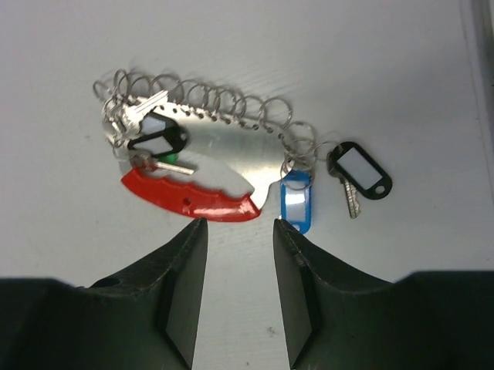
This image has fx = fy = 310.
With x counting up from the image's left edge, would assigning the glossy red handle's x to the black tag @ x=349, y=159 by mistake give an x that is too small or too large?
Too small.
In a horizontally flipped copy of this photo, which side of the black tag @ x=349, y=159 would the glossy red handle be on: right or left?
Right.
